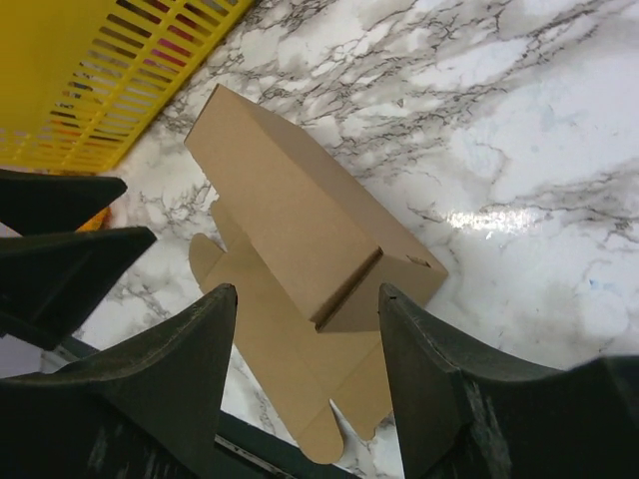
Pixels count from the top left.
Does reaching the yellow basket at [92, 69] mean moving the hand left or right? My answer: left.
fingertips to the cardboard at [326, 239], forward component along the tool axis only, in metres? 0.041 m more.
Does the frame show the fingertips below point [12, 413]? No.
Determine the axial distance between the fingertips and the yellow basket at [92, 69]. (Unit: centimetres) Still 29.9 cm.
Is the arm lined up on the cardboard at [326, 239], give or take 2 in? Yes.
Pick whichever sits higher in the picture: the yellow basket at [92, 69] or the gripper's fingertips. The yellow basket at [92, 69] is higher in the picture.
